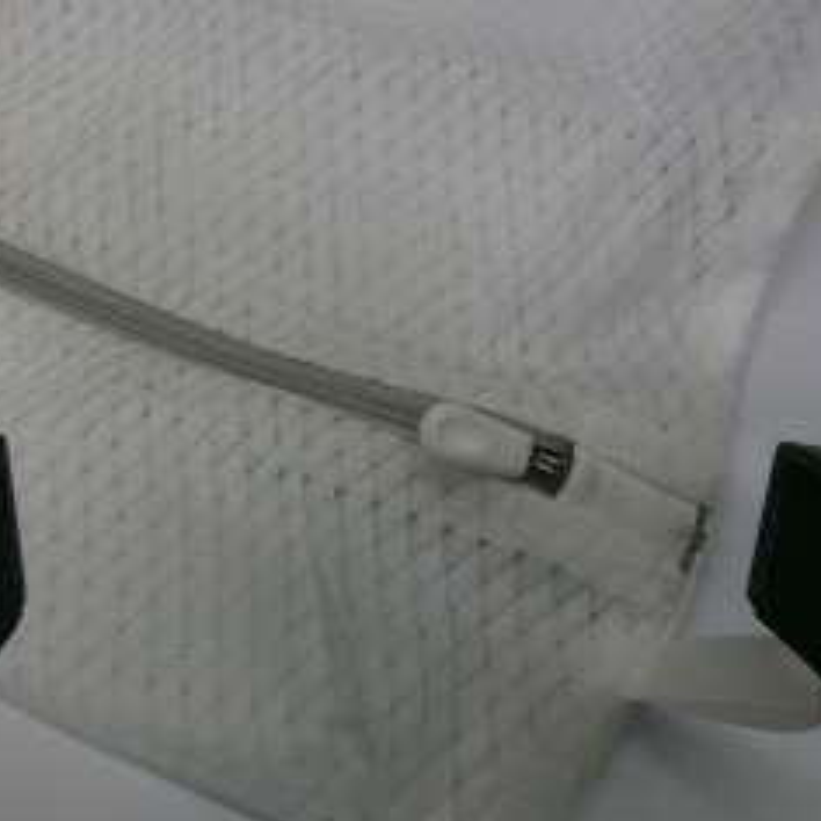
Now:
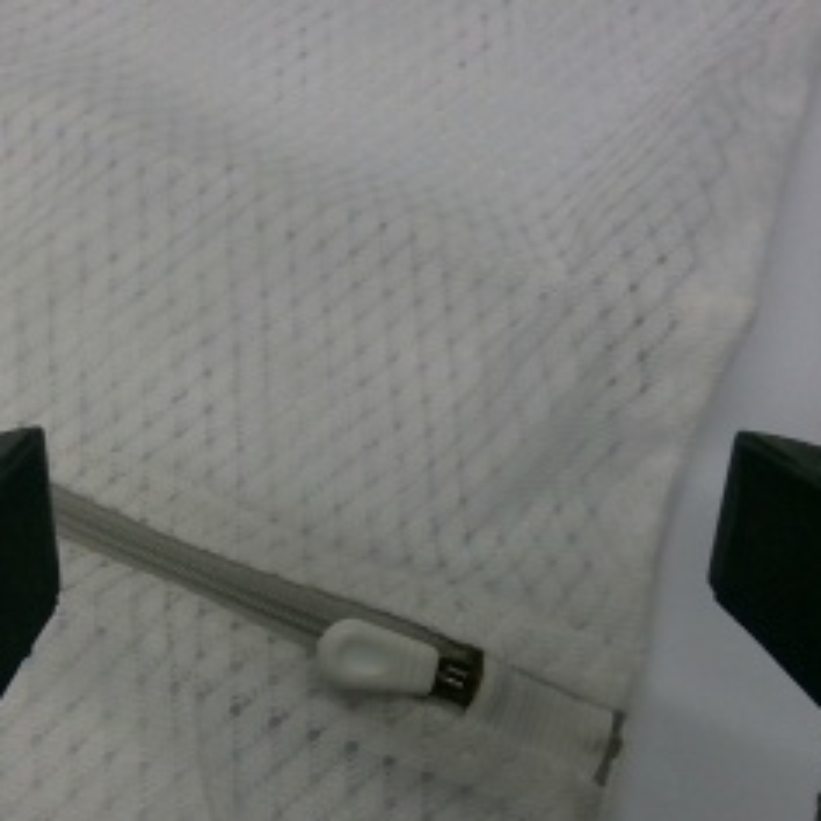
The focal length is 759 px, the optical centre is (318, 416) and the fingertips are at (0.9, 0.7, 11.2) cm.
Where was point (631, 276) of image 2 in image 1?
[718, 106]
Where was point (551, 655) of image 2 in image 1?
[638, 449]
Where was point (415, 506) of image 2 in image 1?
[505, 325]
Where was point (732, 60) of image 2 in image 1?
out of view
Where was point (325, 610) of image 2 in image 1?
[421, 406]
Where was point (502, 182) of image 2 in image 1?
[588, 40]
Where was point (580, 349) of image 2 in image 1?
[666, 176]
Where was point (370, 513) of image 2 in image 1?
[462, 331]
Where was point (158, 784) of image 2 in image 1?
[267, 557]
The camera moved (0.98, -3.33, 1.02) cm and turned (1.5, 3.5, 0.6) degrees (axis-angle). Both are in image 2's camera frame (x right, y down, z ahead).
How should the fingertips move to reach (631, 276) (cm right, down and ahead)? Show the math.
In image 1: (718, 106)
Lens distortion: small
With the camera's turn undone = (718, 106) rotated by (-1.5, -3.5, -0.6) degrees = (654, 134)
Parallax in y = 134 - 276 = -142 px
Pixels from centre = 134 - 416 = -282 px
Depth = (focal length × move down - pixels from centre × move ahead) / parallax = (759 × (-3.33) - (-282) × 1.02) / (-142) = (-2527.47 - (-287.64)) / (-142) = -2239.83 / (-142) = 15.8 cm
Right of the camera = (x - centre x) × depth / focal length = (631 - 318) × 15.8 / 759 = 6.5 cm
Down from the camera = (y - centre y) × depth / focal length = (276 - 416) × 15.8 / 759 = -2.9 cm
From the fingertips = (right, down, depth) - fingertips = (6.5, -2.9, 15.8) - (0.9, 0.7, 11.2) = (5.6, -3.6, 4.6) cm
Between the fingers? no
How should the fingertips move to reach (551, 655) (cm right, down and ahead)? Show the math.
In image 1: (638, 449)
Lens distortion: small
With the camera's turn undone = (638, 449) rotated by (-1.5, -3.5, -0.6) degrees = (586, 465)
Parallax in y = 465 - 655 = -190 px
Pixels from centre = 465 - 416 = 49 px
Depth = (focal length × move down - pixels from centre × move ahead) / parallax = (759 × (-3.33) - 49 × 1.02) / (-190) = (-2527.47 - 49.98) / (-190) = -2577.45 / (-190) = 13.6 cm
Right of the camera = (x - centre x) × depth / focal length = (551 - 318) × 13.6 / 759 = 4.2 cm
Down from the camera = (y - centre y) × depth / focal length = (655 - 416) × 13.6 / 759 = 4.3 cm
From the fingertips = (right, down, depth) - fingertips = (4.2, 4.3, 13.6) - (0.9, 0.7, 11.2) = (3.3, 3.6, 2.4) cm
Between the fingers? no
